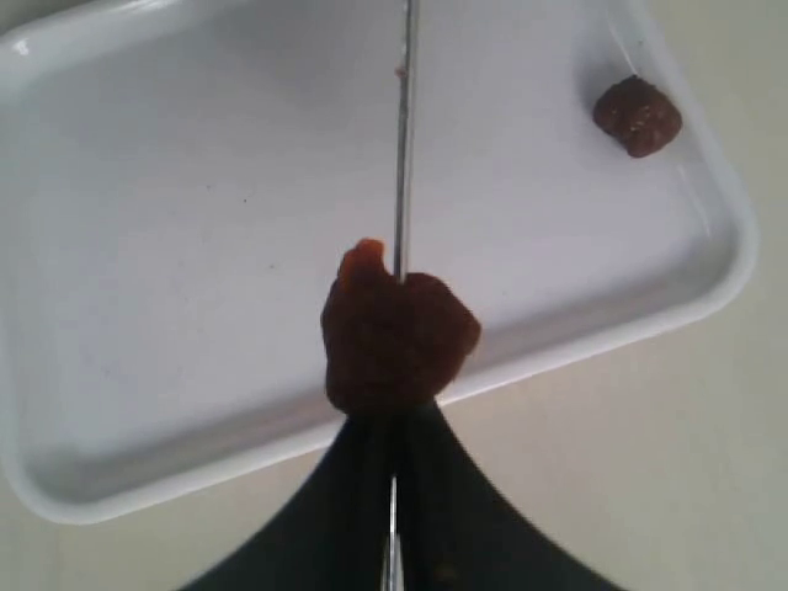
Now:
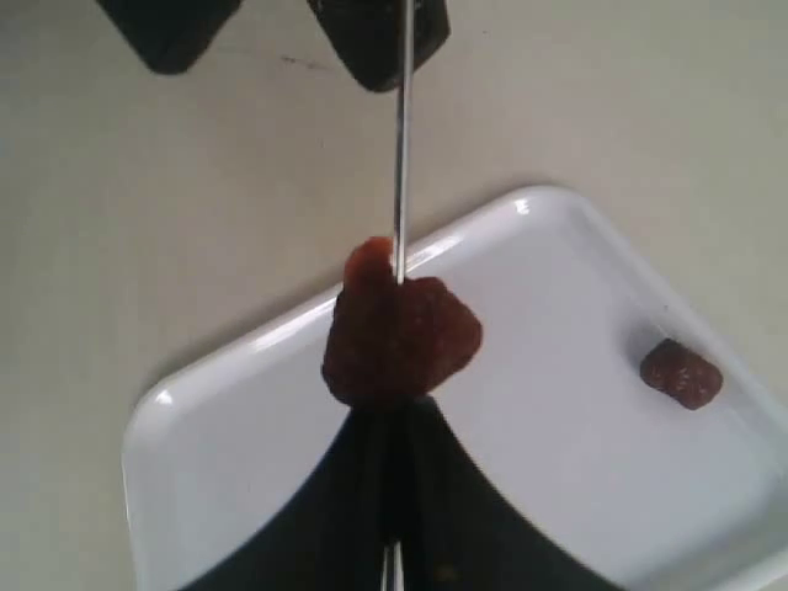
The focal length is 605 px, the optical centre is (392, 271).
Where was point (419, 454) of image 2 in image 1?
on the gripper
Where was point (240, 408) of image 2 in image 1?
[116, 87]
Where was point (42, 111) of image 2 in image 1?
out of view
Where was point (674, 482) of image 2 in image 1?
[597, 227]
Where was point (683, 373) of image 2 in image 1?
[644, 111]
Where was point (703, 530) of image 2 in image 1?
[614, 276]
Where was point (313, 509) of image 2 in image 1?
on the gripper
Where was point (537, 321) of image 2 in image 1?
[491, 41]
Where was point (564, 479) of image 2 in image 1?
[484, 212]
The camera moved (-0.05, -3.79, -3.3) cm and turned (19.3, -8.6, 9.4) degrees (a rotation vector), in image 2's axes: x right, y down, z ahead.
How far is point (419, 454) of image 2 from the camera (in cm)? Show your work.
Match in image 1: it moves with the camera, so can't triangulate
Depth by eye ≈ 9.2 cm
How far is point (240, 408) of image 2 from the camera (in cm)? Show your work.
Match in image 1: (116, 87)
Lens distortion: small
Without the rotation = (116, 87) rotated by (-19.3, 8.6, -9.4) degrees = (219, 336)
Shift in y = 336 - 408 = -72 px
Pixels from centre = 336 - 271 = 65 px
Depth = (focal length · move down - pixels from centre · move ahead) / shift = (605 · (-3.79) - 65 · (-3.3)) / (-72) = (-2292.95 - (-214.5)) / (-72) = -2078.45 / (-72) = 28.9 cm
